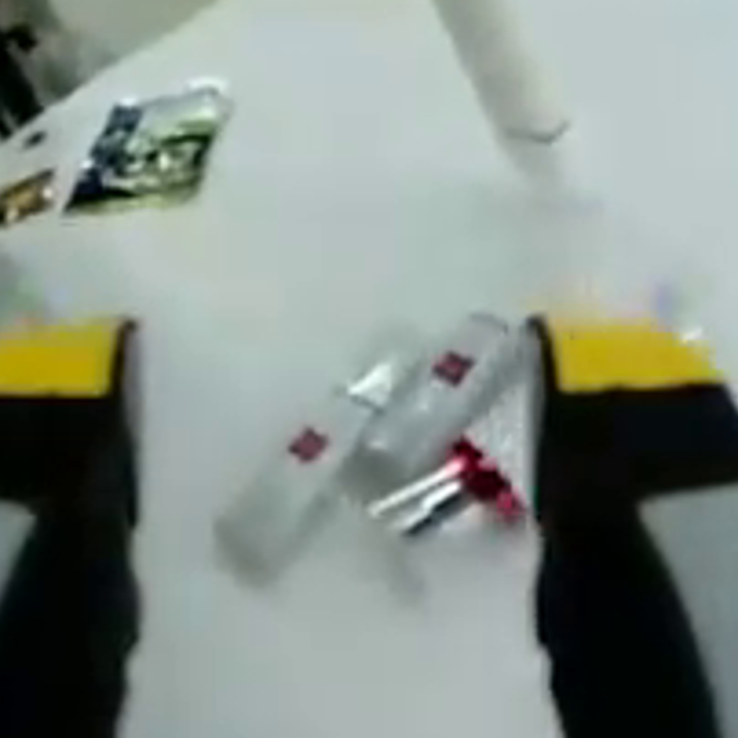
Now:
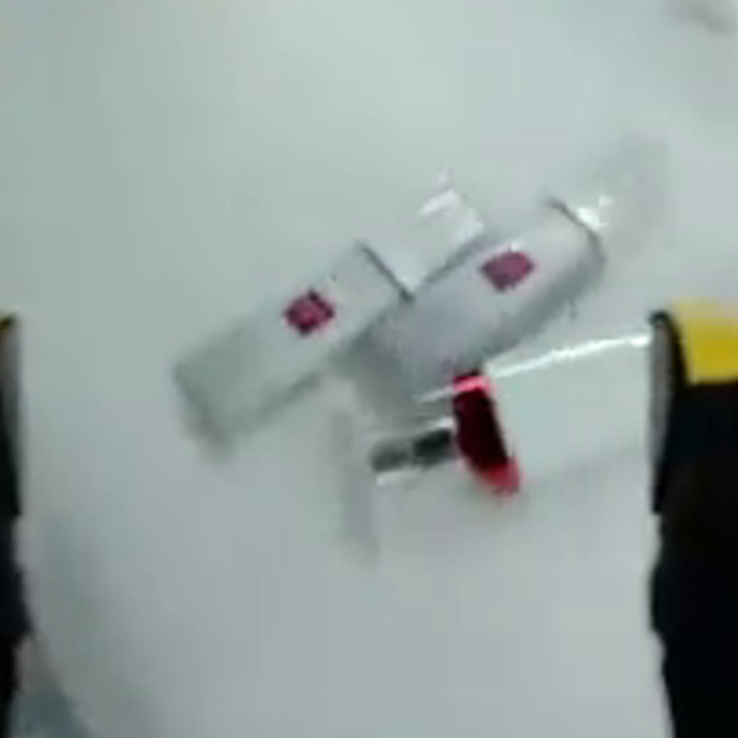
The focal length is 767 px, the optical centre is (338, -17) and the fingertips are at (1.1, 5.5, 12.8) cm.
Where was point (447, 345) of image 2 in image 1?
[423, 437]
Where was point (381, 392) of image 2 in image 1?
[381, 492]
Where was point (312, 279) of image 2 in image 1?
[303, 420]
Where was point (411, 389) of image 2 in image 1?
[409, 476]
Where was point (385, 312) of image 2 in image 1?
[367, 426]
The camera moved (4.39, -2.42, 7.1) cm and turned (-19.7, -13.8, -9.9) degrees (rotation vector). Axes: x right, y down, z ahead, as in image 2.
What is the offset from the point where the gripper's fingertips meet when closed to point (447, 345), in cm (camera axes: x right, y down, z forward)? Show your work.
Match in image 1: (423, 437)
Lens distortion: too large to triangulate
Depth by eye: about 22.0 cm
Right of the camera: about 3.4 cm
Down from the camera: about 11.4 cm
Offset = (right, down, depth) - fingertips = (3.4, 11.4, 22.0) - (1.1, 5.5, 12.8) = (2.3, 5.9, 9.2) cm
Between the fingers? no
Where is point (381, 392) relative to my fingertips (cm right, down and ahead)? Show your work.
Match in image 1: (381, 492)
Lens distortion: too large to triangulate
Depth by eye: about 23.5 cm
Right of the camera: about 1.5 cm
Down from the camera: about 14.0 cm
Offset = (right, down, depth) - fingertips = (1.5, 14.0, 23.5) - (1.1, 5.5, 12.8) = (0.4, 8.5, 10.7) cm
Between the fingers? no
